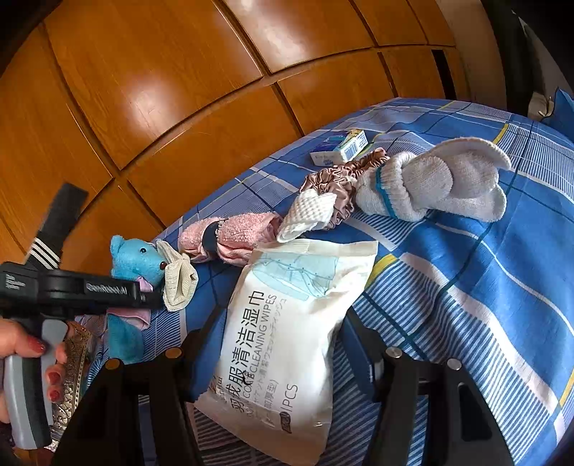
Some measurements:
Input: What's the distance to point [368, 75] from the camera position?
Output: 43.7 cm.
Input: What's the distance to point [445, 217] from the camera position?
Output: 12.4 cm.
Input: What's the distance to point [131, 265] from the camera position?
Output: 20.1 cm.
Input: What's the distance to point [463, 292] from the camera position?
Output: 8.3 cm.
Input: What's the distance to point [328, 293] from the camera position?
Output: 10.8 cm.
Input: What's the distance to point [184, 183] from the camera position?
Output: 42.1 cm.
